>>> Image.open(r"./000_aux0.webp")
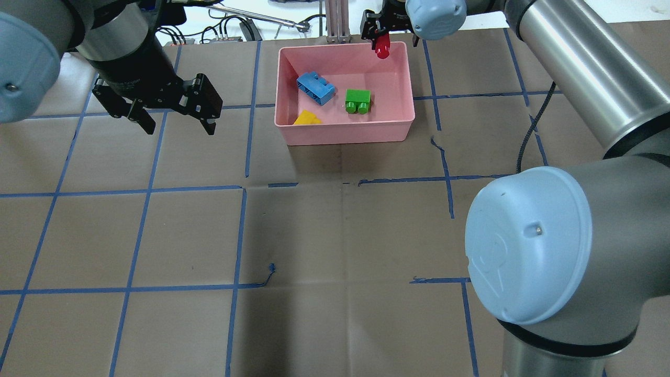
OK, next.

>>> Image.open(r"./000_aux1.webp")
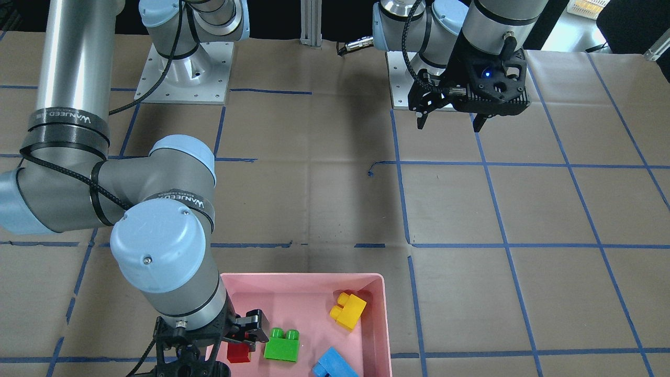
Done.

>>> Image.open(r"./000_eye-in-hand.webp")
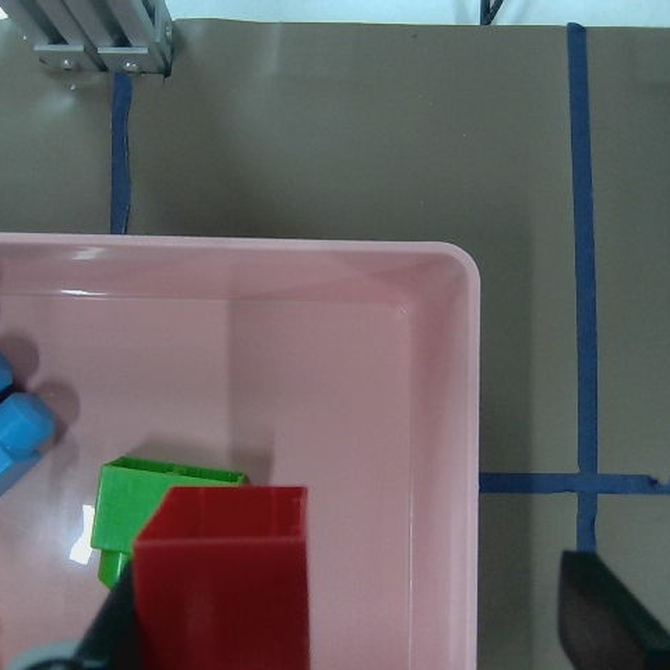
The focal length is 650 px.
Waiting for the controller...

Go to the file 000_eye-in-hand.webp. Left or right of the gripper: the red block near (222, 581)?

left

